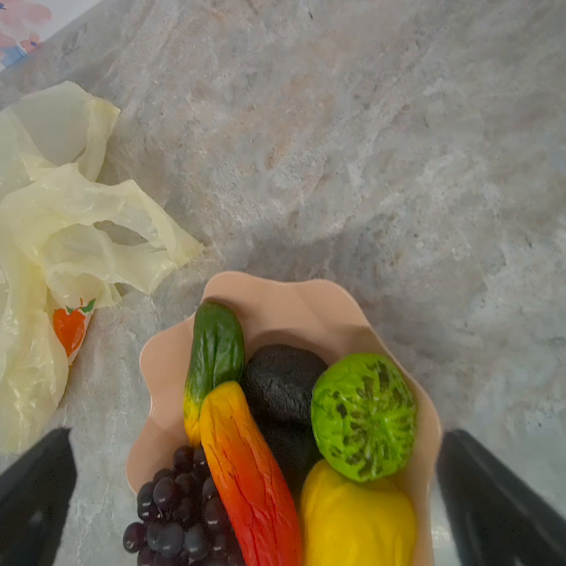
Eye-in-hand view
Operator: The gripper tips — how far from the black avocado at (280,378)?
Options: 748 millimeters | 498 millimeters | 332 millimeters | 221 millimeters
Robot: 221 millimeters
